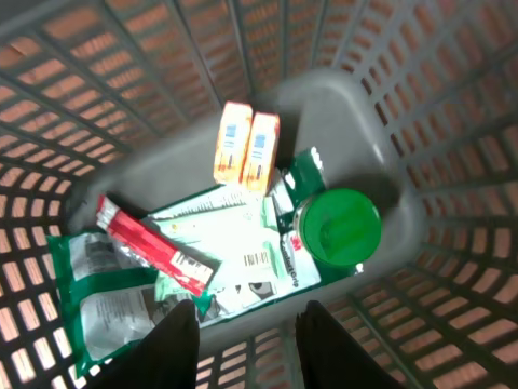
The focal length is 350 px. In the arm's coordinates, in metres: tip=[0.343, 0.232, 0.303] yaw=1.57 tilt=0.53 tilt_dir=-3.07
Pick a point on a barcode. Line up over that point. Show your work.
Barcode: pixel (258, 258)
Where the gripper would land: (254, 249)
Error right in the image ≈ 0.005 m
Error up in the image ≈ -0.009 m
Image right, in the arm's axes = (cos(yaw), sin(yaw)) = (cos(1.57), sin(1.57)) = (0.001, 1.000)
Image up, in the arm's axes = (-sin(yaw), cos(yaw)) = (-1.000, 0.001)
Move = error right × image right + error up × image up = 0.005 × (0.001, 1.000) + (-0.009) × (-1.000, 0.001) = (0.009, 0.005) m
Target = tip + move = (0.343, 0.232) + (0.009, 0.005) = (0.352, 0.237) m
Distance to move = √(0.009² + 0.005²) = 0.010 m
Lined up before the move (within 0.02 m)? 0.010 < 0.02, so yes
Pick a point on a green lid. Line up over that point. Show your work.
Green lid: pixel (340, 225)
Where the gripper would land: (254, 249)
Error right in the image ≈ 0.072 m
Error up in the image ≈ 0.025 m
Image right, in the arm's axes = (cos(yaw), sin(yaw)) = (cos(1.57), sin(1.57)) = (0.001, 1.000)
Image up, in the arm's axes = (-sin(yaw), cos(yaw)) = (-1.000, 0.001)
Move = error right × image right + error up × image up = 0.072 × (0.001, 1.000) + 0.025 × (-1.000, 0.001) = (-0.025, 0.072) m
Target = tip + move = (0.343, 0.232) + (-0.025, 0.072) = (0.318, 0.304) m
Distance to move = √((-0.025)² + 0.072²) = 0.076 m
Lined up before the move (within 0.02 m)? 0.076 ≥ 0.02, so no
